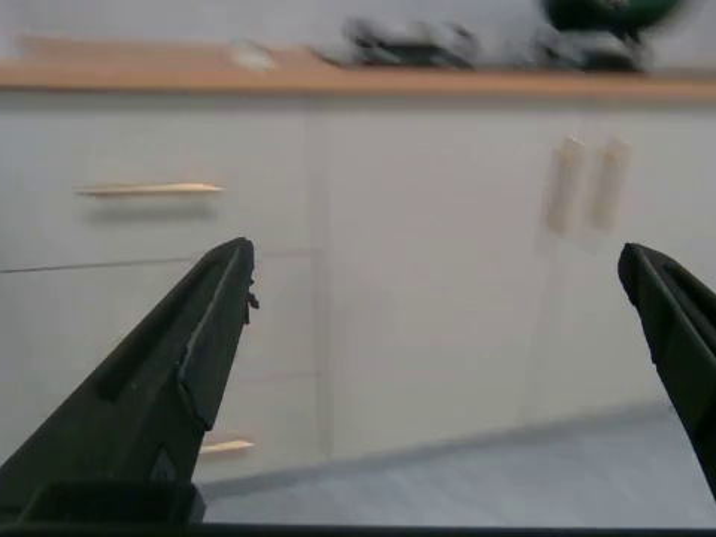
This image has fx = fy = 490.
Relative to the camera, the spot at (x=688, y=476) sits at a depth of 101.6cm.
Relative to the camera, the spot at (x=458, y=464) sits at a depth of 105.4cm.
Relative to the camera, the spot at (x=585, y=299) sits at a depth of 96.5cm.
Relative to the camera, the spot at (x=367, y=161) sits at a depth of 72.5cm.
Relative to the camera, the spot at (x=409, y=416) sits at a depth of 103.0cm.
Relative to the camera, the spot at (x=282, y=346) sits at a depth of 84.9cm.
